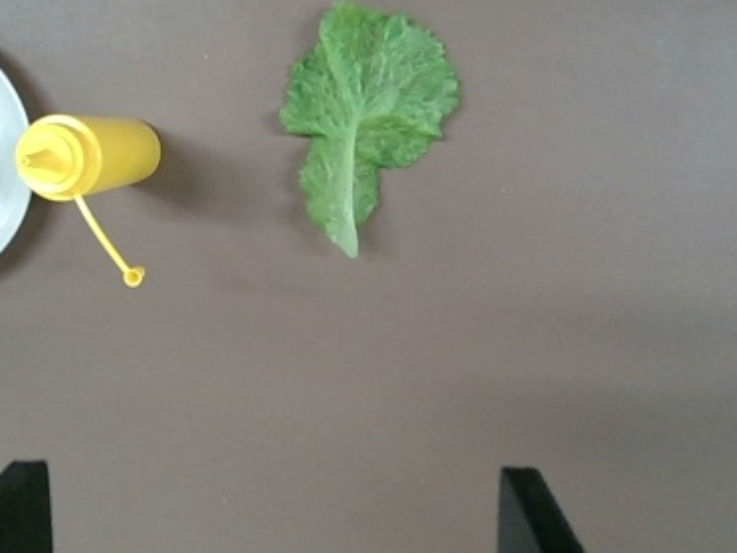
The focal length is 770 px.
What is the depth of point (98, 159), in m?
0.427
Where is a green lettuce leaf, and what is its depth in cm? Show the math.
Location: (373, 92)
Edge pixels: (303, 187), (418, 26)
Size in pixels = √((418 − 303)² + (187 − 26)²) = 198 px
Actual size ≈ 13.9 cm
Distance = focal length × actual size / size in pixels = 770 × 13.9 / 198 = 54.1 cm
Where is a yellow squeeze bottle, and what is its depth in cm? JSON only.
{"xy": [70, 157], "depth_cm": 41.2}
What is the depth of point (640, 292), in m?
0.560
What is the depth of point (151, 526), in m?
0.594
